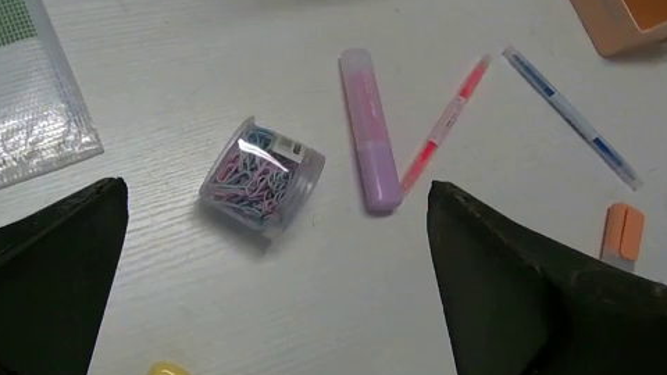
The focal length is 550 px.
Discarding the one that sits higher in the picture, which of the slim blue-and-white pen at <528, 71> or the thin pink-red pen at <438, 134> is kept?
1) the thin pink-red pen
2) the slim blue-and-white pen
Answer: 1)
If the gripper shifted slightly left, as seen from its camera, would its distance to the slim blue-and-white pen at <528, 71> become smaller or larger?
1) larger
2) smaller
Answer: 1)
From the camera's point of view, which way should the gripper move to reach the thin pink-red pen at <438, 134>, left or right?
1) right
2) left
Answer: 1)
